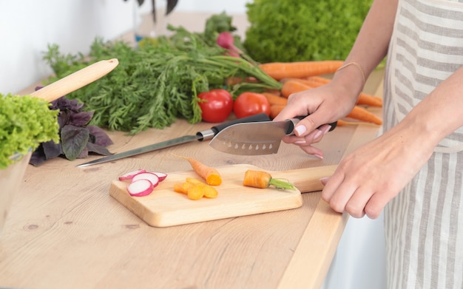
Give me the range from the camera to the whole carrot @ (299,69). (in feet) Roughly is fine.
about 6ft
The carrot greens is how far from the camera (feet)? Roughly is fine.
about 5ft
the orange vegetable @ (323,81) further than 8ft from cam
no
How far is pixel (420,139) from me, looking through this camera (feet)? Roughly is fine.
about 4ft
